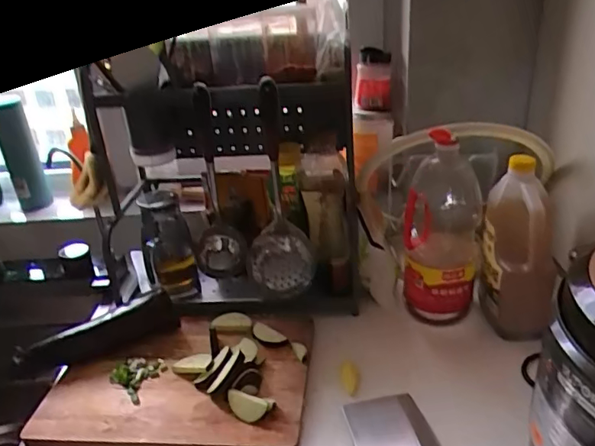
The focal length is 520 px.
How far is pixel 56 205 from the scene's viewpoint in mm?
1080

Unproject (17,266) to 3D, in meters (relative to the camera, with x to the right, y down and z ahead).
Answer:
(-0.594, 0.093, 1.137)

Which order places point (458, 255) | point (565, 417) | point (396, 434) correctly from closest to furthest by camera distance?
point (565, 417)
point (396, 434)
point (458, 255)

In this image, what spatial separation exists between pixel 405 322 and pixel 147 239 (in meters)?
0.436

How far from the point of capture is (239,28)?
769 mm

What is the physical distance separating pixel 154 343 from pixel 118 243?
0.929 ft

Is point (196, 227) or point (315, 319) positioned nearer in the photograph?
point (315, 319)

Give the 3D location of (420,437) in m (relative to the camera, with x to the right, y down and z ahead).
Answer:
(0.148, 0.259, 0.625)

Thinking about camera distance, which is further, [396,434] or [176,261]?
[176,261]

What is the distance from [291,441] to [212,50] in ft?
1.709

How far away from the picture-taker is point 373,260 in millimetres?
806

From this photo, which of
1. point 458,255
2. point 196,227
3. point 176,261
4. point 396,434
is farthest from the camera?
point 196,227

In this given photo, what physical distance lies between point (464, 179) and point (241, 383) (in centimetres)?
49.7

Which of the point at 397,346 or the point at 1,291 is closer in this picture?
the point at 397,346

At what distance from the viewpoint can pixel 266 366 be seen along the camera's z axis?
0.731m

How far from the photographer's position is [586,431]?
43.0 centimetres

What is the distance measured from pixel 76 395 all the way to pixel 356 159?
23.25 inches

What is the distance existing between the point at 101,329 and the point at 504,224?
624 millimetres

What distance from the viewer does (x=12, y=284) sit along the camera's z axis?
98.2 cm

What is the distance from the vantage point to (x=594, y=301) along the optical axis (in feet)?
1.596

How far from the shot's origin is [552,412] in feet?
1.581

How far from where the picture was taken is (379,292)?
2.775 ft

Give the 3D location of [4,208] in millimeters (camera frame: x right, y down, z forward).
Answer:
(-594, -30, 1088)
